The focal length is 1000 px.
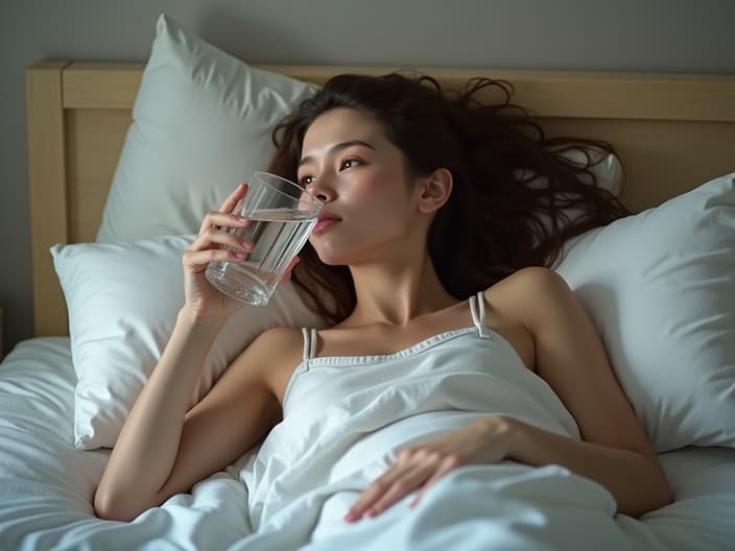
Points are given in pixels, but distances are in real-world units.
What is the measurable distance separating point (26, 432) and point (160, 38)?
0.87 metres

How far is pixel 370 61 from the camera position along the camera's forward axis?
2238 mm

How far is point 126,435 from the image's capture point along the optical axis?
1.55 metres

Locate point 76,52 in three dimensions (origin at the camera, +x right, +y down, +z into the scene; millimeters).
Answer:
(-655, -502, 2258)

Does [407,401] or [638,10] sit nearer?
[407,401]

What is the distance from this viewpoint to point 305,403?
61.4 inches

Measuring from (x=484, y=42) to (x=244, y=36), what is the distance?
534mm

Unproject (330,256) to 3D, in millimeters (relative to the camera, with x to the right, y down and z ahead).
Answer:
(-61, -32, 1658)

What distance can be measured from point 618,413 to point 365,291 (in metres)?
0.49

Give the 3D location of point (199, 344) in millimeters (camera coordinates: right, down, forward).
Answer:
(-267, 111, 1599)

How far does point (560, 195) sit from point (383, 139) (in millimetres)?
448

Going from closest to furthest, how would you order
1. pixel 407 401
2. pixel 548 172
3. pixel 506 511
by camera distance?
pixel 506 511 → pixel 407 401 → pixel 548 172

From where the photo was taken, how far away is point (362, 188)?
1.66 meters

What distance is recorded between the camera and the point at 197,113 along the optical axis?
201 centimetres

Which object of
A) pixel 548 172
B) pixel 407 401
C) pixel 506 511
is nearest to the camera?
pixel 506 511

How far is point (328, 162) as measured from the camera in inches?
66.6

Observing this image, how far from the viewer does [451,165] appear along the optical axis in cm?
188

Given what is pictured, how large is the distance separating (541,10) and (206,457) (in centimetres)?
124

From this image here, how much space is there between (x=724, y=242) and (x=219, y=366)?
908 mm

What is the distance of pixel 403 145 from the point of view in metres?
1.76

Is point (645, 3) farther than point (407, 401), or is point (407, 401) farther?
point (645, 3)

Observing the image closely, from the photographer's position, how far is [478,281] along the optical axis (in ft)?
6.37

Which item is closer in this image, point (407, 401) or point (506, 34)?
point (407, 401)
